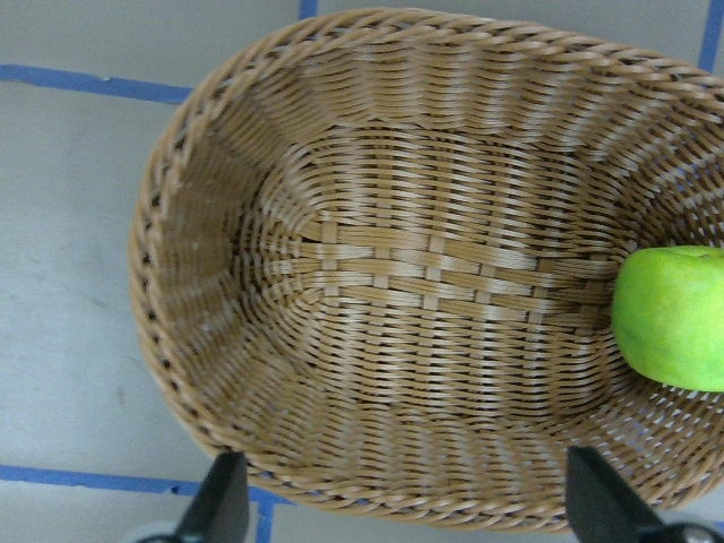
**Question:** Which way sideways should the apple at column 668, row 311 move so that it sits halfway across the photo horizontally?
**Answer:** left

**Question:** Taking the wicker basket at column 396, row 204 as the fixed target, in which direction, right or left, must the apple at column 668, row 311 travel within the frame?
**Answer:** left

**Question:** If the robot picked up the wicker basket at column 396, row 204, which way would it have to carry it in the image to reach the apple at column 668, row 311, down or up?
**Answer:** down

